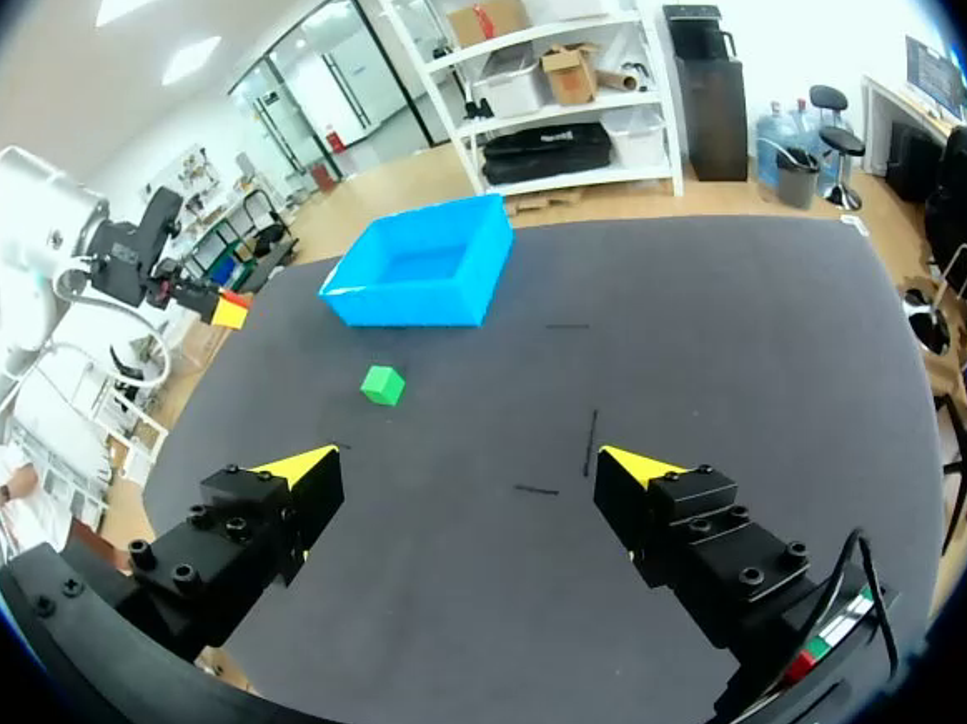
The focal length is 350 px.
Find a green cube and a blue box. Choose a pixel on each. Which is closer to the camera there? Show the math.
Green cube: pixel (380, 383), depth ~ 35.3 cm
Blue box: pixel (408, 303), depth ~ 39.4 cm
Compare the depths: 35.3 < 39.4
Closer: green cube
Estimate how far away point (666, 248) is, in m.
0.359
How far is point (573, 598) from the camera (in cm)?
18.5
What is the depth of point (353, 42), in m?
2.603
